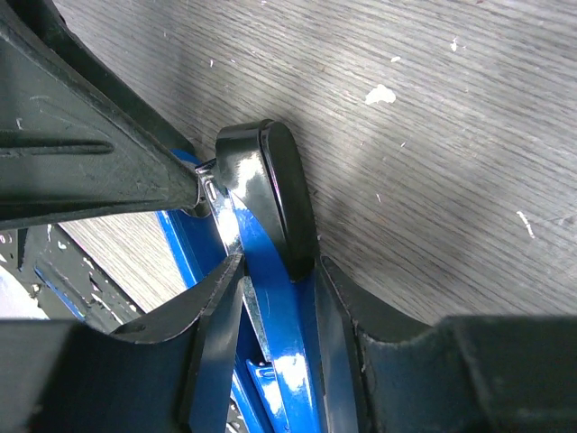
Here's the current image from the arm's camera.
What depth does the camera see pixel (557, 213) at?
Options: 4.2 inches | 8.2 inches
4.2 inches
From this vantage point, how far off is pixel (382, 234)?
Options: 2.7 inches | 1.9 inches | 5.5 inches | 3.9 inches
5.5 inches
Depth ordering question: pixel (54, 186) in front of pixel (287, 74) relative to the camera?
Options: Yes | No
Yes
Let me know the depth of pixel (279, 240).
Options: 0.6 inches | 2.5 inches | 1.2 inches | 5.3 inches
5.3 inches
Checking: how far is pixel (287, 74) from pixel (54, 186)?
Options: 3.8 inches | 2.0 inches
3.8 inches
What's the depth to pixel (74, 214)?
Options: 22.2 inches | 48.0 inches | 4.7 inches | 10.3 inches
4.7 inches
